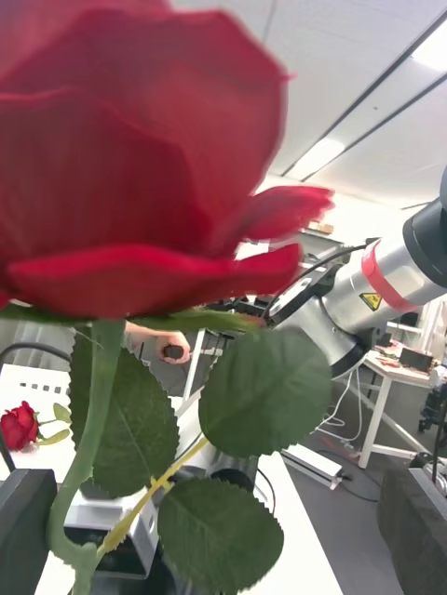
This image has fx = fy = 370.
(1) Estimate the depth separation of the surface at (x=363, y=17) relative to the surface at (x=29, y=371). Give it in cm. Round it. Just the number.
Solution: 163
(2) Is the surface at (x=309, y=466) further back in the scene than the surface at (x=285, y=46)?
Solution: nope
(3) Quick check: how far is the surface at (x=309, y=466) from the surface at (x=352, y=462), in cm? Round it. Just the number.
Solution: 51
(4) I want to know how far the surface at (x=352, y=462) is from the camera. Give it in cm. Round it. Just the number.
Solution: 262
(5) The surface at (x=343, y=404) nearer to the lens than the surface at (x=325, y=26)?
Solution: nope
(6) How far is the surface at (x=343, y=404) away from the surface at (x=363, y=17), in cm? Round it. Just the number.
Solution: 318
